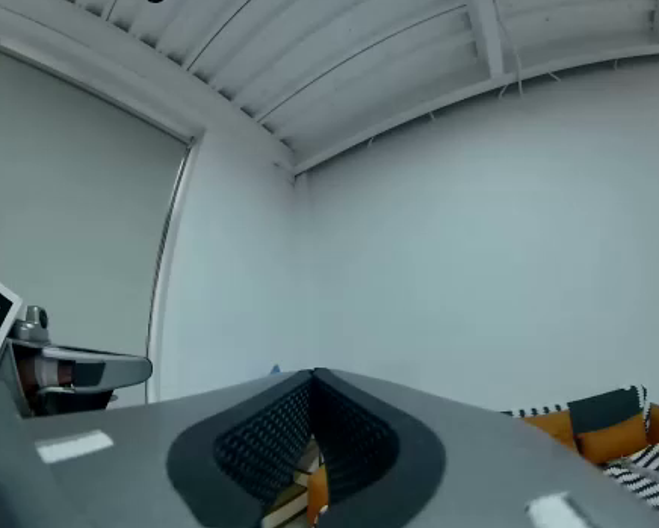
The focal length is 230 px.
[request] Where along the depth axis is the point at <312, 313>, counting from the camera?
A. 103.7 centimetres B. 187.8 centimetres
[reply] B. 187.8 centimetres
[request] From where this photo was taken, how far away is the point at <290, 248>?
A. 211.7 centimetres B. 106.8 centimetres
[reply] A. 211.7 centimetres
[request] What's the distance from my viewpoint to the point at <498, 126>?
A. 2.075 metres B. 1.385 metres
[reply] B. 1.385 metres
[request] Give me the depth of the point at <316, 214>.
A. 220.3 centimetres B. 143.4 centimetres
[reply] A. 220.3 centimetres
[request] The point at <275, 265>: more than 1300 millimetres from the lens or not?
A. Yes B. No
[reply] A. Yes
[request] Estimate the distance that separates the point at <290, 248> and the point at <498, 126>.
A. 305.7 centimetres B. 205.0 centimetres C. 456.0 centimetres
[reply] B. 205.0 centimetres
